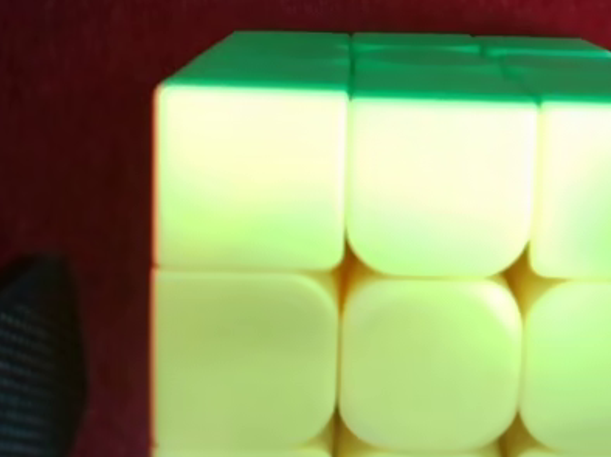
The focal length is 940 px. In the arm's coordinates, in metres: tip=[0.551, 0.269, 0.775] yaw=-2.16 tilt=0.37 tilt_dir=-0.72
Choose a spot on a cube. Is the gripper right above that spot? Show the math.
Cube: at (431, 257)
Going straight down, the gripper lands at: (464, 308)
Error right in the picture ≈ -0.004 m
Error up in the picture ≈ 0.010 m
Picture right, in the arm's axes = (cos(yaw), sin(yaw)) = (cos(-2.16), sin(-2.16)) = (-0.556, -0.831)
Picture up, in the arm's axes = (-sin(yaw), cos(yaw)) = (0.831, -0.556)
Move = error right * picture right + error up * picture up = -0.004 * (-0.556, -0.831) + 0.010 * (0.831, -0.556) = (0.011, -0.002) m
New position = tip + move = (0.551, 0.269) + (0.011, -0.002) = (0.562, 0.267) m
Length of the move = sqrt(0.011^2 + (-0.002)^2) = 0.011 m
Lined up (within 0.02 m)? 0.011 < 0.02, so yes
